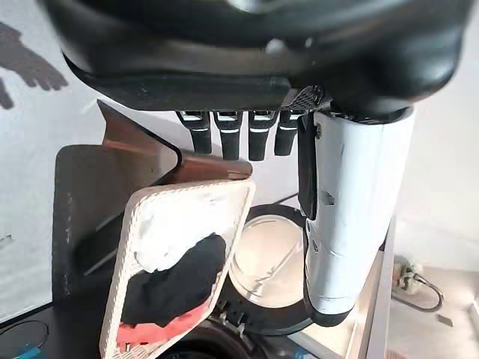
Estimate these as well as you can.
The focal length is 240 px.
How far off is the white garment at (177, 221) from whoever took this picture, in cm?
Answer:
43.3 cm.
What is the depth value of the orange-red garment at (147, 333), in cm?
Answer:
48.0 cm.
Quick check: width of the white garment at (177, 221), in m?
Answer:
0.189 m.
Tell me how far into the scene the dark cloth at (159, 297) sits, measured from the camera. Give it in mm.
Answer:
459 mm.
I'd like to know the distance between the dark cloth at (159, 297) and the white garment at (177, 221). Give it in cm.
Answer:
15.7 cm.
